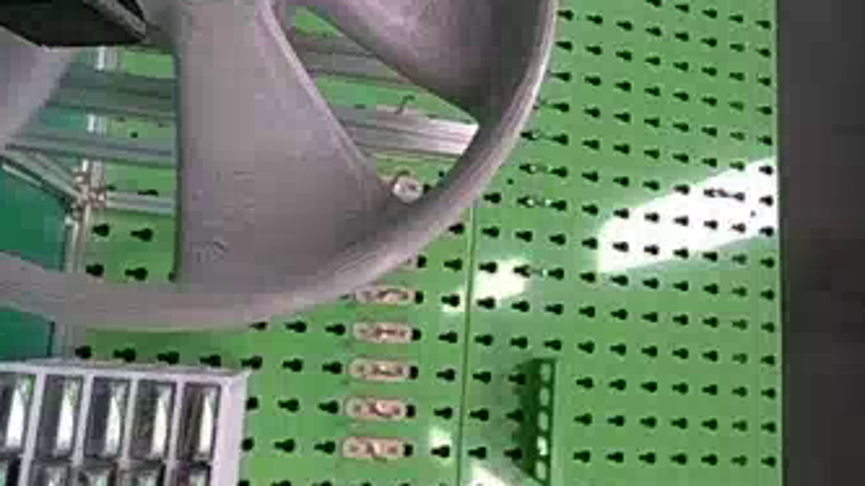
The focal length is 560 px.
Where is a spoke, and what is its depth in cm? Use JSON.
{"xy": [281, 193], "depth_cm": 21.2}
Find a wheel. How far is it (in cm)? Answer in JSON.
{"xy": [297, 227], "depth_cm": 21.4}
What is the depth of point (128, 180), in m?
0.707
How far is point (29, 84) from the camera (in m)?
0.199
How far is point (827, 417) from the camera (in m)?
0.952
